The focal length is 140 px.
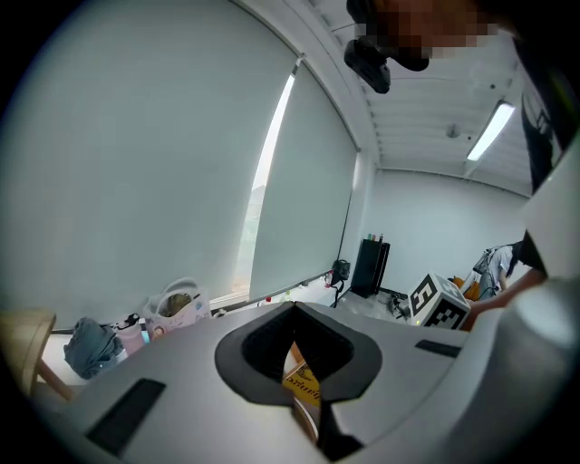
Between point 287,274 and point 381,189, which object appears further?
point 381,189

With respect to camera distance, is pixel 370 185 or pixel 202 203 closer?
pixel 202 203

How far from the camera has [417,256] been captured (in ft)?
7.166

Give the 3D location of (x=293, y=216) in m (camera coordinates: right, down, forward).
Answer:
(-0.003, -0.143, 1.063)

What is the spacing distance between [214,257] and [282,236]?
19.30 inches

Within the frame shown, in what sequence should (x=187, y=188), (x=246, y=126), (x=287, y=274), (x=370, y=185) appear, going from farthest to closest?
(x=370, y=185)
(x=287, y=274)
(x=246, y=126)
(x=187, y=188)

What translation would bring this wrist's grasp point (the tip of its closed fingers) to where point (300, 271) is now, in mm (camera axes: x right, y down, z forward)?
(60, 316, 1213)

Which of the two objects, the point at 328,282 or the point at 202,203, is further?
the point at 328,282

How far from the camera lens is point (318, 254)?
157.2cm

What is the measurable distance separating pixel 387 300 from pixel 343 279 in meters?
1.236

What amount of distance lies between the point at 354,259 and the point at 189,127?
8.311ft

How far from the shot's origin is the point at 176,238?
1.669ft

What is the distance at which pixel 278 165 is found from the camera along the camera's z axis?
2.751 ft

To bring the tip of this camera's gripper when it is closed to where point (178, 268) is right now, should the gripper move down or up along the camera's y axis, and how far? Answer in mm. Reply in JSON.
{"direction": "down", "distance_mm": 113}

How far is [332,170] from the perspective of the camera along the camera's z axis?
1.448m

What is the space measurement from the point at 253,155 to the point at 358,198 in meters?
1.898

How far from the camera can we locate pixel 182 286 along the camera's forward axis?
55.1cm

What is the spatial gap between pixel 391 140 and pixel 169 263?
3.388 meters

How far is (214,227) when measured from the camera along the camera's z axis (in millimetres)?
655

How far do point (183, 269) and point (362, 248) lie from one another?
2.595 meters

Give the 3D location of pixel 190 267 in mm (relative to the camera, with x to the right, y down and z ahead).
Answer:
(-521, 170, 585)

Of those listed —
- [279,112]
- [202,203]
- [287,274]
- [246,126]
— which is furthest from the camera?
[287,274]

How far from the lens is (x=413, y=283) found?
85.56 inches

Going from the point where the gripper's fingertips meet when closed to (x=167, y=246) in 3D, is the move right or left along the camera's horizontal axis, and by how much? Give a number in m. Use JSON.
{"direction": "left", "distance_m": 0.573}

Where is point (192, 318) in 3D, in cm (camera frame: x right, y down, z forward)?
(-46.0, 38.5, 47.8)

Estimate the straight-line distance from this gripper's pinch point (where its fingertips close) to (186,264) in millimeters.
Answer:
709

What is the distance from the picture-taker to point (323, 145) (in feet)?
3.959
